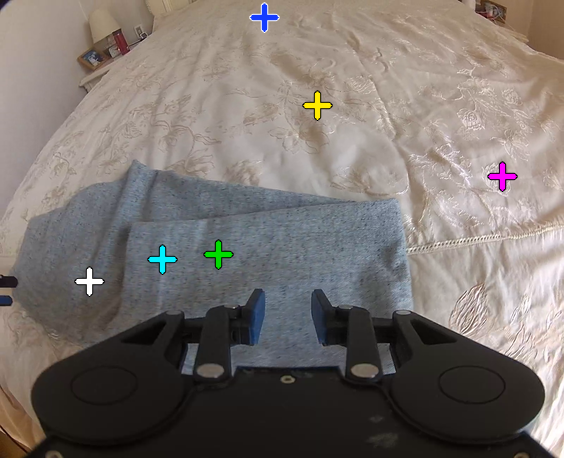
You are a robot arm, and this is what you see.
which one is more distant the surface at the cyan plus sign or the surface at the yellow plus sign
The surface at the yellow plus sign.
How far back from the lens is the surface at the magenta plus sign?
~256 mm.
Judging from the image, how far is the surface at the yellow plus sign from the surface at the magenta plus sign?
~276 mm.
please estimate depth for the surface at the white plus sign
~242 mm.
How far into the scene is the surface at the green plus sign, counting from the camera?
~245 mm.
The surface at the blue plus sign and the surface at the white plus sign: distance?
~916 mm.
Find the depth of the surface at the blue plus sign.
~669 mm.
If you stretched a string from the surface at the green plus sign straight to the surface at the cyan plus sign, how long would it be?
~63 mm.
